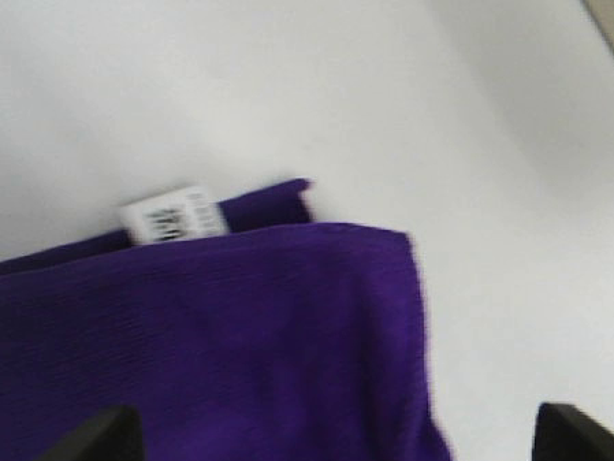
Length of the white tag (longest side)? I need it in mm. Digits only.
30
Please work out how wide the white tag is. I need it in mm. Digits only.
15
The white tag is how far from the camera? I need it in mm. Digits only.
206
